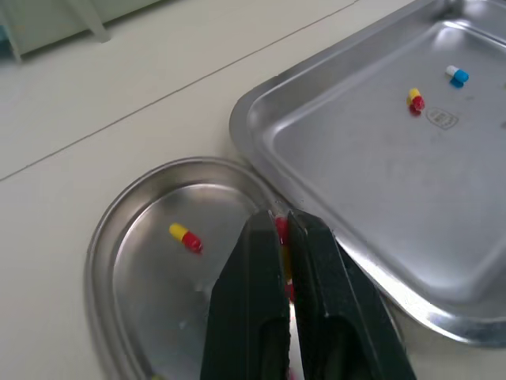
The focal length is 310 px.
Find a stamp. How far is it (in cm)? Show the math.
Position in the image: (442, 119)
Opposite edges: (425, 112), (454, 124)
Size in the image = √((454 - 425)² + (124 - 112)²) = 31 px
True size ≈ 2.3 cm
Distance = focal length · true size / size in the image = 310 · 2.3 / 31 = 23.0 cm
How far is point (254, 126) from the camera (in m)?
0.23
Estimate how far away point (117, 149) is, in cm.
24.0
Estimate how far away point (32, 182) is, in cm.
22.4
